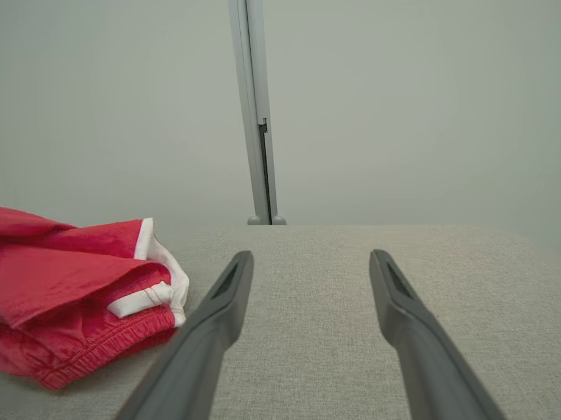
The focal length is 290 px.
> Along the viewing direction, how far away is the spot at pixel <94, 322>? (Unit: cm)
22.6
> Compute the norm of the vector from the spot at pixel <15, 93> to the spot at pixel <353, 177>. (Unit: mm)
902
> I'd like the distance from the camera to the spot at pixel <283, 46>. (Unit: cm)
65.4
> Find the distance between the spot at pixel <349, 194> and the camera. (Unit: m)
0.788
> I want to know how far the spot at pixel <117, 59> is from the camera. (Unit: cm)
70.7
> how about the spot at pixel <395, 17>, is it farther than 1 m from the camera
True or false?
False
